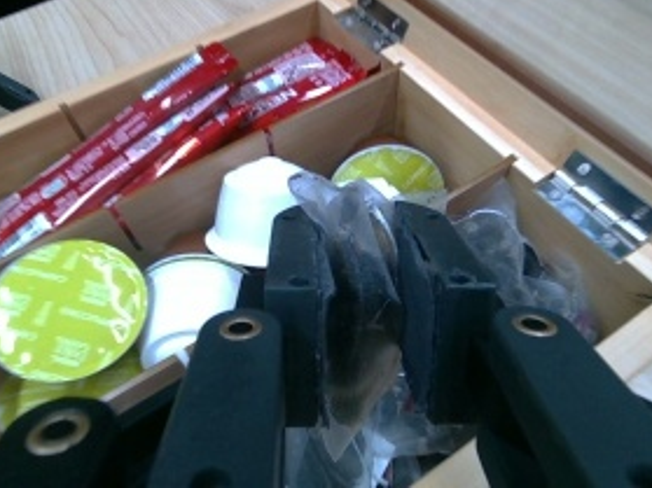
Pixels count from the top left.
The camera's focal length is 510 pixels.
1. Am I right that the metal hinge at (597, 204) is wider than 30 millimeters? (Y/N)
N.
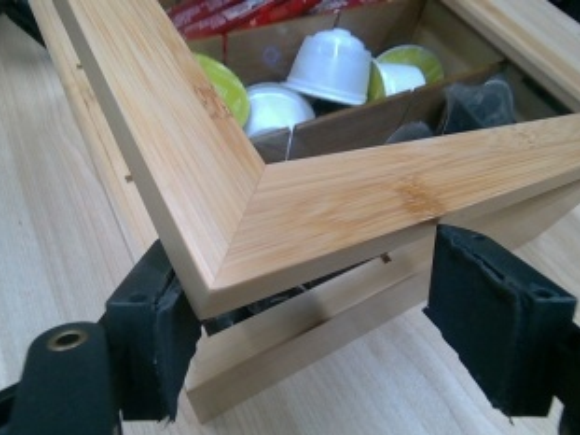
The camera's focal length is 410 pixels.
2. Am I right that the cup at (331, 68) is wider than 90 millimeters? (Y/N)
N.
